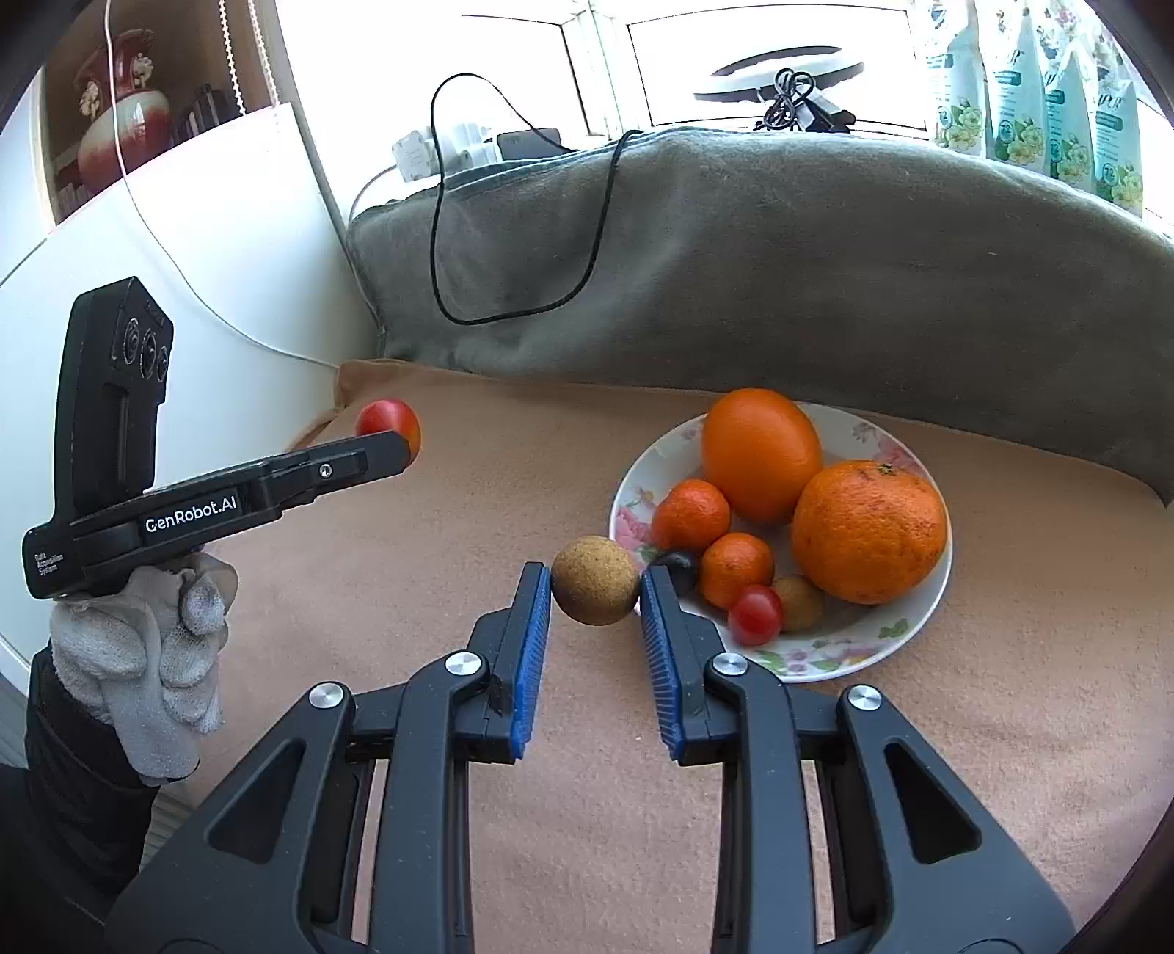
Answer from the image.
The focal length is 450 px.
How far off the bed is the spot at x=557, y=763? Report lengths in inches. ~0.0 inches
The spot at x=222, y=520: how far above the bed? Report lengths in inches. ~5.8 inches
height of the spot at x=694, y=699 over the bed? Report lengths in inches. ~4.7 inches
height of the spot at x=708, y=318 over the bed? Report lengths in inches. ~3.2 inches
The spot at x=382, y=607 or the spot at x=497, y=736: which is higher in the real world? The spot at x=497, y=736
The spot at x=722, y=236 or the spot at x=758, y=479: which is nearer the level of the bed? The spot at x=758, y=479
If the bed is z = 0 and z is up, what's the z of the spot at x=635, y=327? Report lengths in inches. ~2.9 inches
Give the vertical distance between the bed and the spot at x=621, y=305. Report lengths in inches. ~3.5 inches
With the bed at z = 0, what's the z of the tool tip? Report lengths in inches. ~3.5 inches
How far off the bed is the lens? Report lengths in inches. ~7.8 inches
